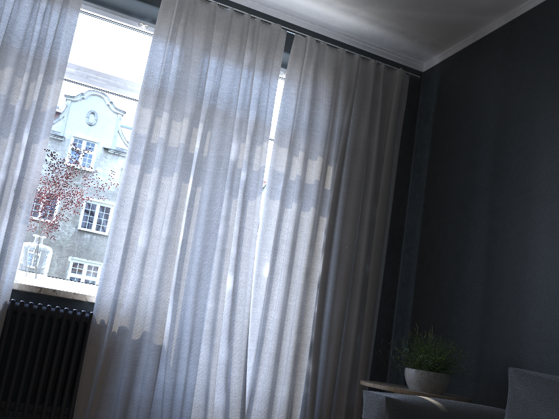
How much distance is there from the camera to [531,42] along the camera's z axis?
3.55 meters

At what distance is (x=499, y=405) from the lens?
10.2ft

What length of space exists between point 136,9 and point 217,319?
209 centimetres

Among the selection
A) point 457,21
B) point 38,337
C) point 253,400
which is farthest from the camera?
point 457,21

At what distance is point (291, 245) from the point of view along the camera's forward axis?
3.73 metres

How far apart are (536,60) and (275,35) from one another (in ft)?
5.22

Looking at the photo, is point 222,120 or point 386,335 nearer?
point 222,120

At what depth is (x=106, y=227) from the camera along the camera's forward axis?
367 centimetres

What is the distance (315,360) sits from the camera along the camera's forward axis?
143 inches

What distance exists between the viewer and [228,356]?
3383mm

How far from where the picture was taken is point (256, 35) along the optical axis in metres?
3.81

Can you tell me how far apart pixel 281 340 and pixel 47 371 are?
4.48ft

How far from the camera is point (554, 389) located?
7.96 ft

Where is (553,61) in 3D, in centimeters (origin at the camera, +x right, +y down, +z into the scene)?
(154, -83, 335)

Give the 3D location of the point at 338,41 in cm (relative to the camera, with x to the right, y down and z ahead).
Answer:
(43, -123, 432)

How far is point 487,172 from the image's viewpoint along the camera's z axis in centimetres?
363

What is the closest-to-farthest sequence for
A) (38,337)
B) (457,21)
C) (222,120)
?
(38,337) < (222,120) < (457,21)

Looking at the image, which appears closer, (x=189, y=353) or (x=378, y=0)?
(x=189, y=353)

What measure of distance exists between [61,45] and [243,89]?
1109 millimetres

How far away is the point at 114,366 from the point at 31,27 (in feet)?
6.35

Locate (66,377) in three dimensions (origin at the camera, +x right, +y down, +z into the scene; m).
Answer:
(-1.17, 0.93, 3.15)

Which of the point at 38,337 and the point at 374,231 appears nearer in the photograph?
the point at 38,337

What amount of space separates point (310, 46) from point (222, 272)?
1.64m
